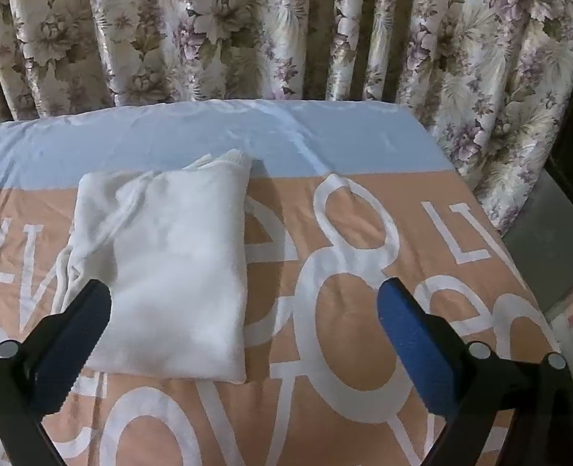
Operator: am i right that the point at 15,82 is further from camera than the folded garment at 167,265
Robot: yes
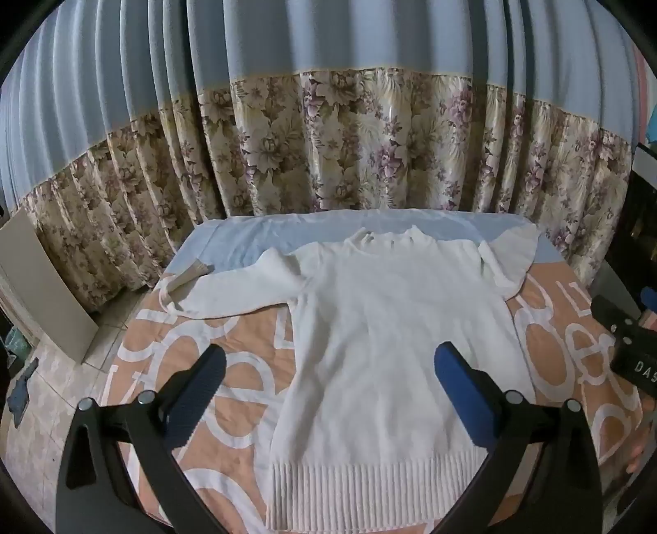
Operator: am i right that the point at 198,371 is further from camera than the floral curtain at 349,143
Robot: no
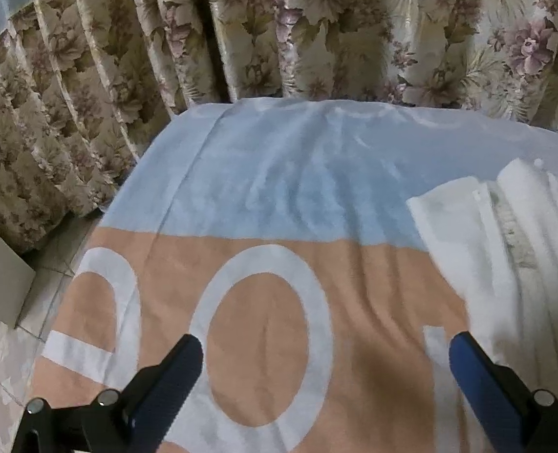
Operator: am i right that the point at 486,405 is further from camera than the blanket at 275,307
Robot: no
